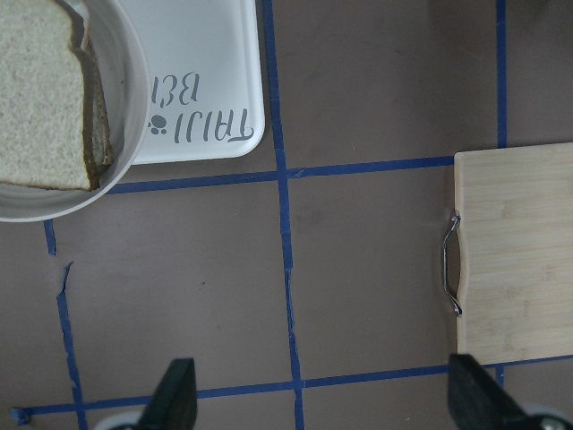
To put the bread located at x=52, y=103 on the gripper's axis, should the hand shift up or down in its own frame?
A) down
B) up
B)
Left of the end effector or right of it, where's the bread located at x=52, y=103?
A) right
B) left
B)
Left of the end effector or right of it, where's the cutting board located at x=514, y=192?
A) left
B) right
B)
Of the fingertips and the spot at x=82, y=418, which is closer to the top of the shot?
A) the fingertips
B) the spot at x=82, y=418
A)
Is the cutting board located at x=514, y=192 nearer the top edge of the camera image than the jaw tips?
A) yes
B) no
A)
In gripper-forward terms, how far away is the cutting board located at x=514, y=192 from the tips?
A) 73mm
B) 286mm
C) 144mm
B)
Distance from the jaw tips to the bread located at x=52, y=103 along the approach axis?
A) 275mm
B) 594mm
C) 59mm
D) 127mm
D)
